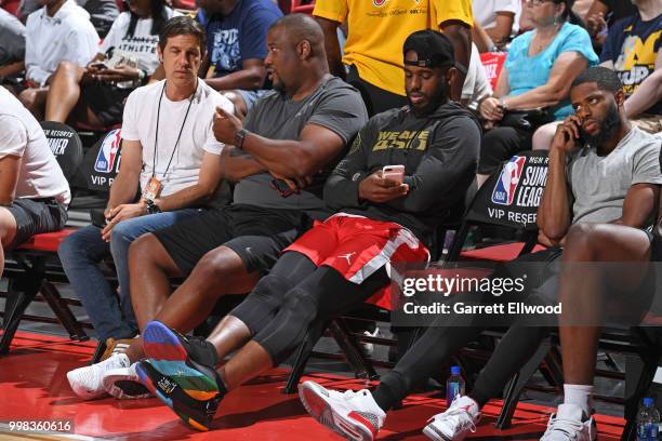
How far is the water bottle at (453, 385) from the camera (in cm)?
871.1
